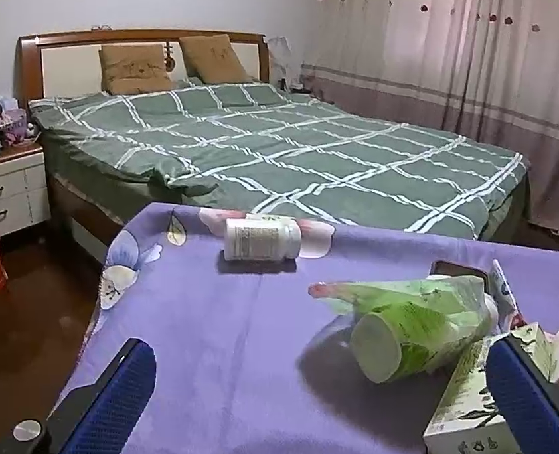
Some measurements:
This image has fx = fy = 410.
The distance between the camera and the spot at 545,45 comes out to 2.28 m.
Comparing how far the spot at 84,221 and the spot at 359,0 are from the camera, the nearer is the spot at 84,221.
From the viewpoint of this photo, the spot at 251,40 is 2.95 m away.
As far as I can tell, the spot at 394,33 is 2.99 m from the camera.
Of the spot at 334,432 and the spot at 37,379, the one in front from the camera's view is the spot at 334,432.
